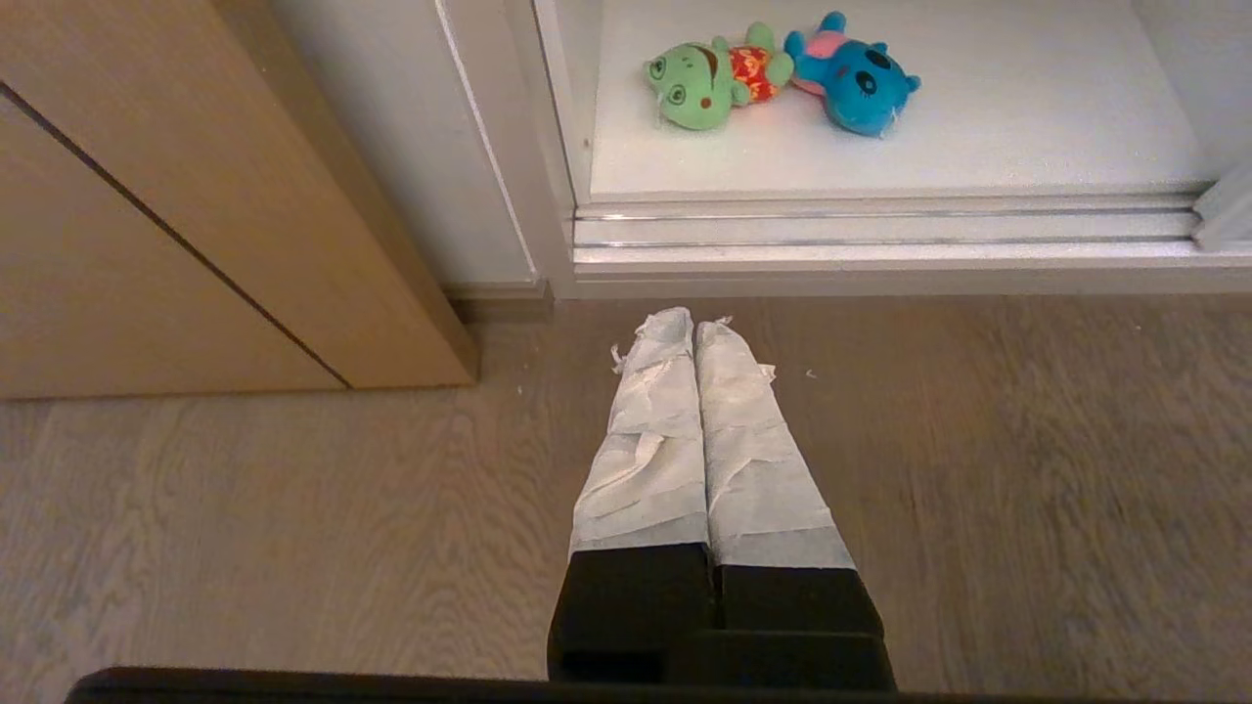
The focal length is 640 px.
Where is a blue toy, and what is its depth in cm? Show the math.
Position in the image: (849, 71)
Edges: (813, 37), (895, 119)
Span in pixels = sqrt((895 - 813)**2 + (119 - 37)**2) = 116 px
Physical span ~ 15.2 cm
Depth = focal length * physical span / span in pixels = 640 * 15.2 / 116 = 83.9 cm
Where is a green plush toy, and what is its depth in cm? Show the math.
Position in the image: (715, 76)
Edges: (657, 100), (786, 54)
Span in pixels = sqrt((786 - 657)**2 + (100 - 54)**2) = 137 px
Physical span ~ 17.5 cm
Depth = focal length * physical span / span in pixels = 640 * 17.5 / 137 = 81.8 cm
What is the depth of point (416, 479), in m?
0.76
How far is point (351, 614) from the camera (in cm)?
69.7
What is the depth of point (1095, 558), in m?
0.67
